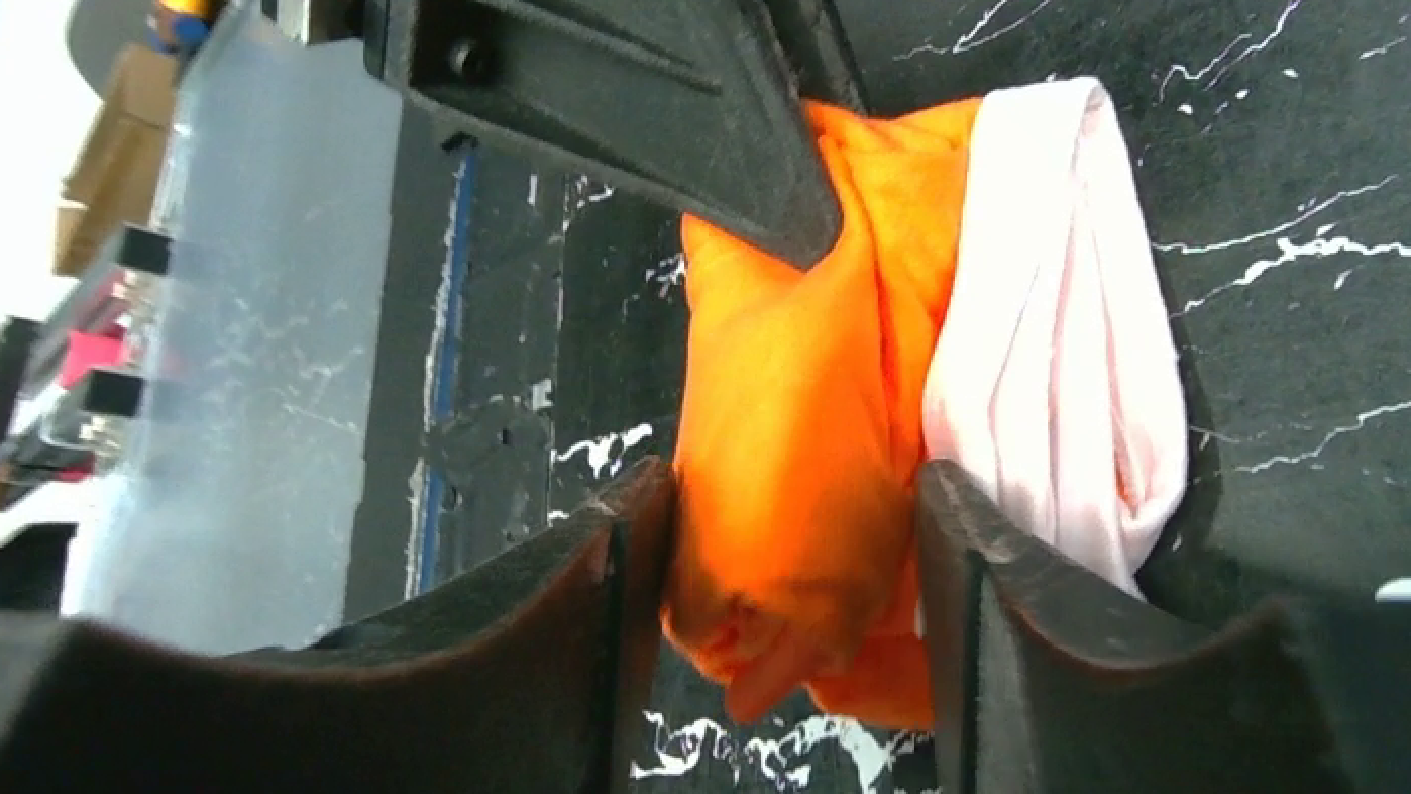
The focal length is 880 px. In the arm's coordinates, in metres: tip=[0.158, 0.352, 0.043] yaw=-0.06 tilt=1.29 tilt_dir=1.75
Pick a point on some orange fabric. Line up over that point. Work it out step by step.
Orange fabric: at (792, 588)
Where the gripper would land: (793, 478)
Error right in the image ≈ 0.012 m
Error up in the image ≈ -0.020 m
Image right, in the arm's axes = (cos(yaw), sin(yaw)) = (cos(-0.06), sin(-0.06)) = (0.998, -0.060)
Image up, in the arm's axes = (-sin(yaw), cos(yaw)) = (0.060, 0.998)
Move = error right × image right + error up × image up = 0.012 × (0.998, -0.060) + (-0.020) × (0.060, 0.998) = (0.011, -0.021) m
Goal = tip + move = (0.158, 0.352) + (0.011, -0.021) = (0.169, 0.331) m
Distance to move = √(0.011² + (-0.021)²) = 0.024 m
Lined up before moving (within 0.02 m)? 0.024 ≥ 0.02, so no
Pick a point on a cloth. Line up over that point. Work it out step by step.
Cloth: at (834, 356)
Where the gripper would land: (793, 478)
Error right in the image ≈ 0.017 m
Error up in the image ≈ 0.015 m
Image right, in the arm's axes = (cos(yaw), sin(yaw)) = (cos(-0.06), sin(-0.06)) = (0.998, -0.060)
Image up, in the arm's axes = (-sin(yaw), cos(yaw)) = (0.060, 0.998)
Move = error right × image right + error up × image up = 0.017 × (0.998, -0.060) + 0.015 × (0.060, 0.998) = (0.018, 0.014) m
Goal = tip + move = (0.158, 0.352) + (0.018, 0.014) = (0.176, 0.366) m
Distance to move = √(0.018² + 0.014²) = 0.023 m
Lined up before moving (within 0.02 m)? 0.023 ≥ 0.02, so no
